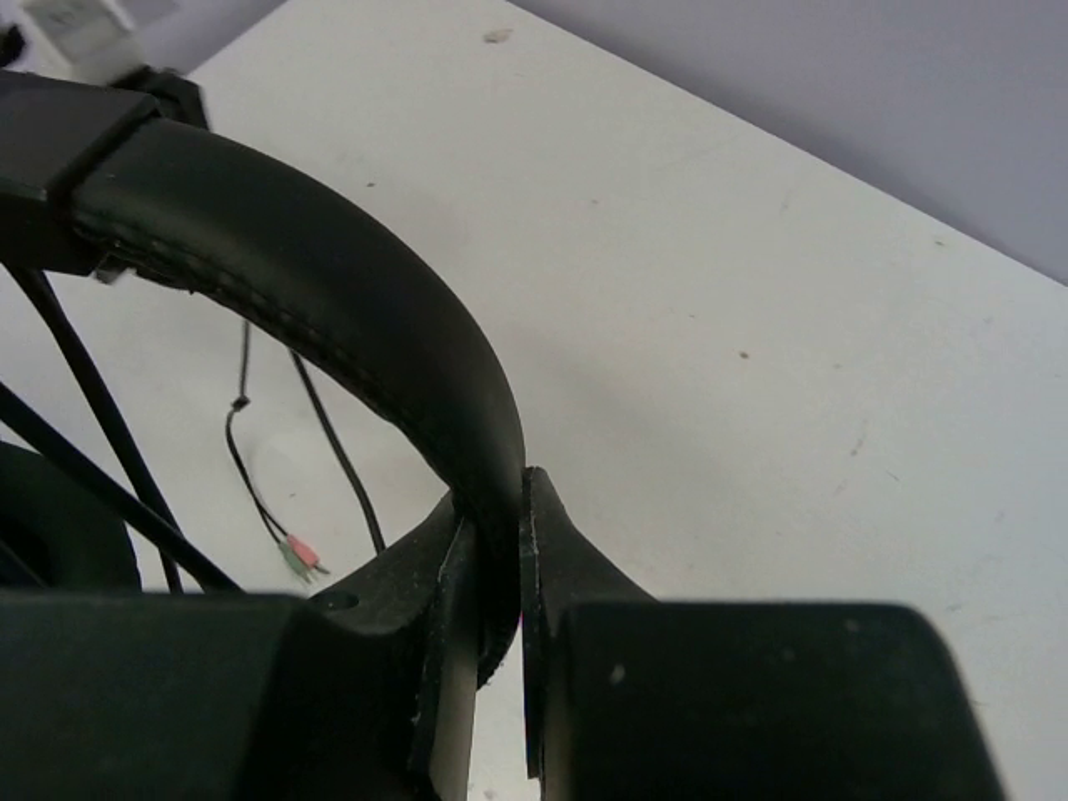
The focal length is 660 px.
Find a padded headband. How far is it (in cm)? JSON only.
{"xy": [212, 217], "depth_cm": 8.1}
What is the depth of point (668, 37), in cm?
64.4
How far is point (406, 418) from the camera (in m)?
0.092
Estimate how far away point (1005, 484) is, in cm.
47.6
